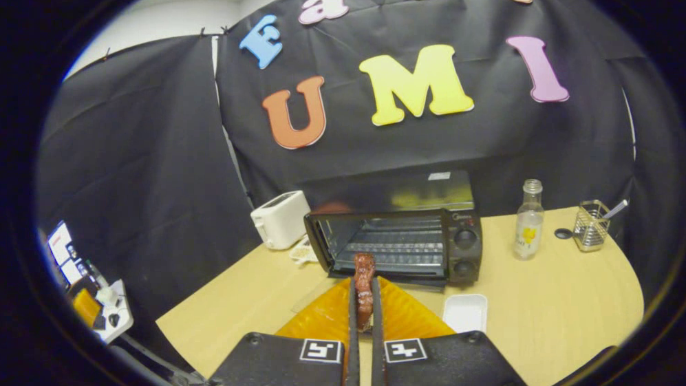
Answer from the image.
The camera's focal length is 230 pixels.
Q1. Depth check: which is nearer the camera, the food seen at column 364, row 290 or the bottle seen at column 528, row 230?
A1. The food.

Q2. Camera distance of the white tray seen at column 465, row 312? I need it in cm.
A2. Roughly 26.0 cm.

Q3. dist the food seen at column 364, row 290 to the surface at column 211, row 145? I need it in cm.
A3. Roughly 106.9 cm.

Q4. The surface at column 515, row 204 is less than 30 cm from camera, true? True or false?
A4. False.

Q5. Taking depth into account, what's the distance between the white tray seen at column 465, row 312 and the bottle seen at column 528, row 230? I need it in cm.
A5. Roughly 23.3 cm.

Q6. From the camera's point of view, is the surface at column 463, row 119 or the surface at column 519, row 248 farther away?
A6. The surface at column 463, row 119.

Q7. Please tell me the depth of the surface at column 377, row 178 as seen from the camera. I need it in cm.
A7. Roughly 81.0 cm.

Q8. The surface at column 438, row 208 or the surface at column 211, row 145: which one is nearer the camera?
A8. The surface at column 438, row 208.

